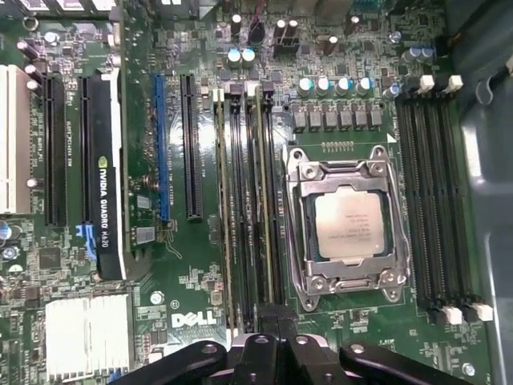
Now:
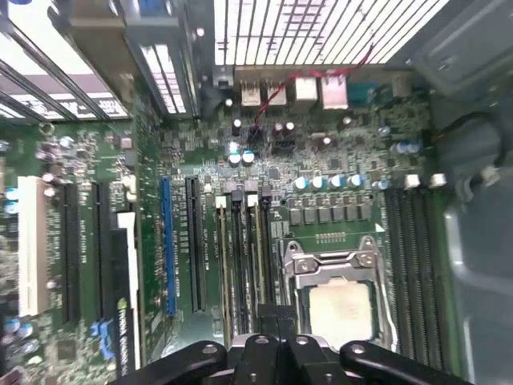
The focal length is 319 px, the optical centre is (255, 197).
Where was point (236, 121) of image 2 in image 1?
[236, 16]
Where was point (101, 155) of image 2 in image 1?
[89, 53]
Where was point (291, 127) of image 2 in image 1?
[294, 24]
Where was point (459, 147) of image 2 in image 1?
[479, 44]
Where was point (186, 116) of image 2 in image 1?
[182, 13]
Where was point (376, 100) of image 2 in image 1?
[386, 4]
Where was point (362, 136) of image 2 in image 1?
[371, 42]
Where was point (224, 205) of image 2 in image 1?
[221, 99]
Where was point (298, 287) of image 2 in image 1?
[303, 195]
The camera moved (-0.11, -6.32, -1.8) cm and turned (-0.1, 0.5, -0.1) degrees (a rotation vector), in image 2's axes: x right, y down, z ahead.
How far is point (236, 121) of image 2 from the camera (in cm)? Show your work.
In image 1: (236, 16)
Lens distortion: small
Corrected for the turn = (236, 16) rotated by (0.1, -0.5, 0.1) degrees = (234, 15)
Shift in y = 15 - 121 = -106 px
Pixels from centre = 15 - 197 = -182 px
Depth = (focal length × move down - pixels from centre × move ahead) / shift = (319 × (-6.32) - (-182) × (-1.8)) / (-106) = (-2016.08 - 327.6) / (-106) = -2343.68 / (-106) = 22.1 cm
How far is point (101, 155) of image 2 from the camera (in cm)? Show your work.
In image 1: (89, 53)
Lens distortion: small
Corrected for the turn = (89, 53) rotated by (0.1, -0.5, 0.1) degrees = (86, 51)
Shift in y = 51 - 155 = -104 px
Pixels from centre = 51 - 197 = -146 px
Depth = (focal length × move down - pixels from centre × move ahead) / shift = (319 × (-6.32) - (-146) × (-1.8)) / (-104) = (-2016.08 - 262.8) / (-104) = -2278.88 / (-104) = 21.9 cm
